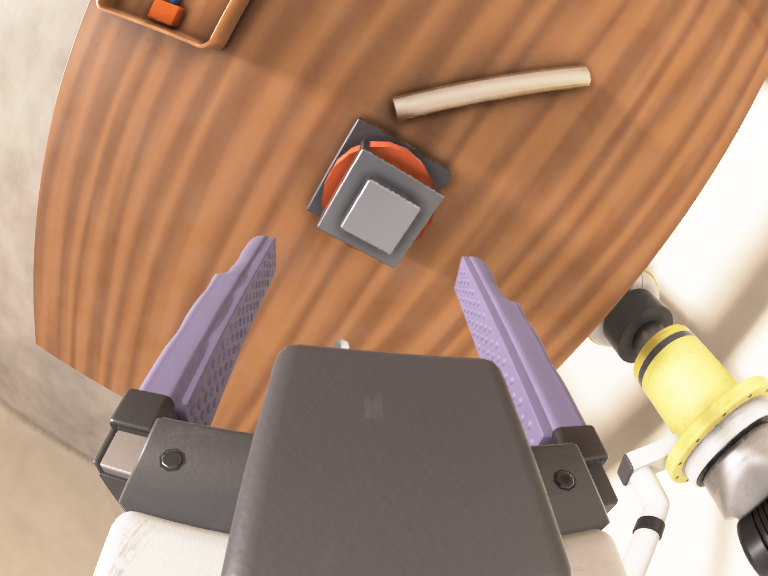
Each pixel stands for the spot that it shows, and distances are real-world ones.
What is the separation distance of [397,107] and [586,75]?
0.541 feet

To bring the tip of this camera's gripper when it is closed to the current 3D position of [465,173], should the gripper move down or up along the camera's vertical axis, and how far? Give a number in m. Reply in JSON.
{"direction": "up", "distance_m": 0.089}

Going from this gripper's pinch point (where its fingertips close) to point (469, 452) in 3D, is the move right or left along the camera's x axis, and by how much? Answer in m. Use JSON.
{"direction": "right", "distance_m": 0.016}

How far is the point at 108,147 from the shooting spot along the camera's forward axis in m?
0.289

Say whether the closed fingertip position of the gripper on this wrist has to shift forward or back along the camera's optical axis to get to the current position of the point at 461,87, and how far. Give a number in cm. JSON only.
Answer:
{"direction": "forward", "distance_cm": 10.1}

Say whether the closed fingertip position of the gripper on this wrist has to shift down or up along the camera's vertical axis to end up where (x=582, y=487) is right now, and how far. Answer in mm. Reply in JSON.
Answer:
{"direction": "down", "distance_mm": 47}

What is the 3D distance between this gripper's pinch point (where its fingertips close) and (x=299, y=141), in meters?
0.187

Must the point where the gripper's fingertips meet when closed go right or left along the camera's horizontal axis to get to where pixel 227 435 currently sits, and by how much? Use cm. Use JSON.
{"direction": "left", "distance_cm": 2.0}

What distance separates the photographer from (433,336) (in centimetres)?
40.6

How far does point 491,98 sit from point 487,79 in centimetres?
1.6

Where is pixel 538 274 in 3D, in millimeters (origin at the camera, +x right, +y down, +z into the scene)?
(158, -14, 373)

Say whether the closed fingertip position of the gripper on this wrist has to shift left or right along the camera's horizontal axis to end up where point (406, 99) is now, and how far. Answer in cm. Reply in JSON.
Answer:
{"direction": "right", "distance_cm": 2.4}

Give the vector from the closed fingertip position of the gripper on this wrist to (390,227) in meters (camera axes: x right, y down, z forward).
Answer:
(0.011, -0.029, 0.086)

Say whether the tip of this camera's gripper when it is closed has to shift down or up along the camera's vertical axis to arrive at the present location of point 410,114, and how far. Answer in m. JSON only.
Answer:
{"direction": "up", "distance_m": 0.125}

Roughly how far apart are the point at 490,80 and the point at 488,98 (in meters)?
0.015

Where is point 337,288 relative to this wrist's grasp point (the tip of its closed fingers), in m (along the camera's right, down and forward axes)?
(-0.038, 0.011, 0.206)

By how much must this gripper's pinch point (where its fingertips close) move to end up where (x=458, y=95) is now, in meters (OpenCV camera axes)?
(0.065, -0.139, 0.102)

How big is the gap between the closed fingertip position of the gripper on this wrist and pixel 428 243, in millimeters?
194

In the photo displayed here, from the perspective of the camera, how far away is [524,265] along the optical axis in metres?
0.367

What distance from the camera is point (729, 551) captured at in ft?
1.267
